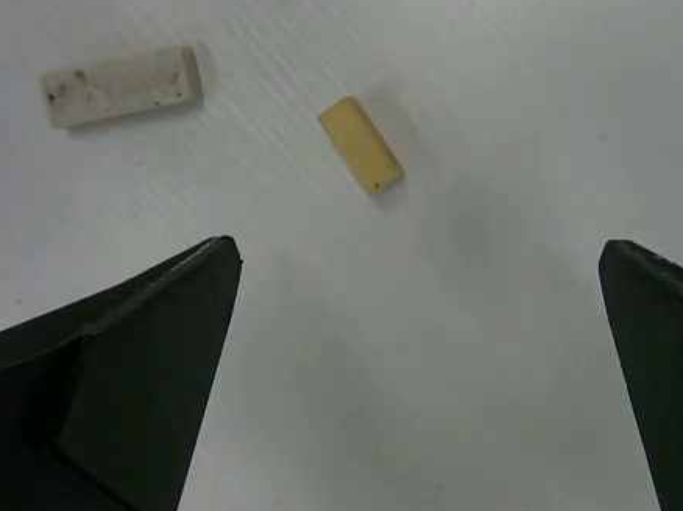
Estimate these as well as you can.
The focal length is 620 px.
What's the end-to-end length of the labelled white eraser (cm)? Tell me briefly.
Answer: Measured end to end, the labelled white eraser is approximately 5.7 cm.
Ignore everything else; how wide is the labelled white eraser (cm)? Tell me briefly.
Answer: Measured across, the labelled white eraser comes to 2.0 cm.
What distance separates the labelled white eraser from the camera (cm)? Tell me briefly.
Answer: From the viewpoint of this photo, the labelled white eraser is 22.2 cm away.
